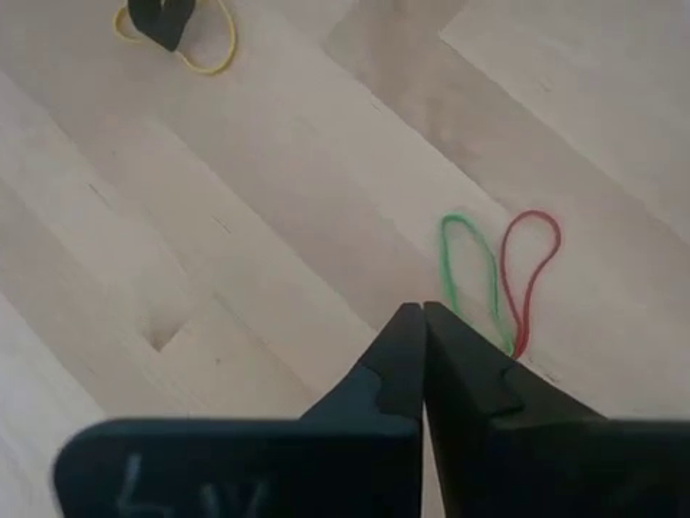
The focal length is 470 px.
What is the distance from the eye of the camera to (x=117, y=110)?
286mm

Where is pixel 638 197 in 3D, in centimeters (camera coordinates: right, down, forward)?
(15.0, -3.1, 22.8)

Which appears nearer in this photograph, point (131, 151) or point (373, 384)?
point (373, 384)

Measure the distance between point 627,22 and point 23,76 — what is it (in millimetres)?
357

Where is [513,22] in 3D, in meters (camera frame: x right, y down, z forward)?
(0.092, -0.129, 0.249)

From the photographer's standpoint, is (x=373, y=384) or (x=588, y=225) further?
(x=588, y=225)

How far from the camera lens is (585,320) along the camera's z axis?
0.23 metres

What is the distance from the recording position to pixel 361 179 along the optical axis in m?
0.26

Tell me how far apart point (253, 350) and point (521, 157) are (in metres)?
0.18

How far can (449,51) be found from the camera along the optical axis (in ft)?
0.83

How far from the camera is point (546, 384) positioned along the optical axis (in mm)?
67

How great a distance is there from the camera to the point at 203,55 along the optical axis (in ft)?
0.92

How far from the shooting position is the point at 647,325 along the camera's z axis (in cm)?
22.2

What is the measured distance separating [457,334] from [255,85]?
0.23 meters

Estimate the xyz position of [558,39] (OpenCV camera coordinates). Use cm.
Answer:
(11.5, -11.8, 24.3)

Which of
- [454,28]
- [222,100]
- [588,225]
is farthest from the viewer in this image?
[222,100]

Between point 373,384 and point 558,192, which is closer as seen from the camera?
point 373,384

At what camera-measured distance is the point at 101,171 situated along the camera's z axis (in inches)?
11.17

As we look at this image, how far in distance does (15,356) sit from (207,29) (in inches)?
8.79

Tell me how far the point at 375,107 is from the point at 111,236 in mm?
170

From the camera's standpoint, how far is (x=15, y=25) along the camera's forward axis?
30.5 cm

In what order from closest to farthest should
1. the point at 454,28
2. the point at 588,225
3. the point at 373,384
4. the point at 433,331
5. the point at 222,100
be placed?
the point at 373,384
the point at 433,331
the point at 588,225
the point at 454,28
the point at 222,100

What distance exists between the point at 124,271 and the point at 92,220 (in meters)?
0.04
